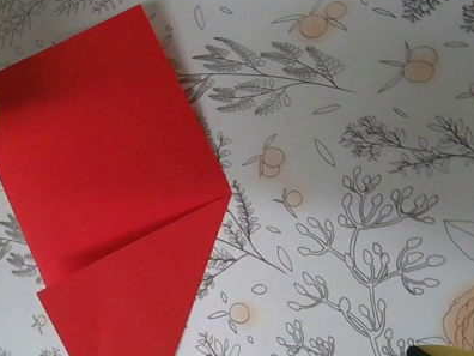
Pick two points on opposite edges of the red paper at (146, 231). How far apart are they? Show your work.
True size ≈ 9.5 cm
Edge pixels: (44, 280), (229, 192)
Apparent size = √((229 − 44)² + (280 − 192)²) = 205 px
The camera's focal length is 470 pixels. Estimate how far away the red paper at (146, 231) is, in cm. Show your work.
Distance = focal length × true size / apparent size = 470 × 9.5 / 205 = 21.8 cm
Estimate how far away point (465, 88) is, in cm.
17.7
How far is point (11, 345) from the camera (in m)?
0.255
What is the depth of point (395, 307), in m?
0.179
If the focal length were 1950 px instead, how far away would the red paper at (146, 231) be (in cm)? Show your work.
Distance = focal length × true size / apparent size = 1950 × 9.5 / 205 = 90.4 cm
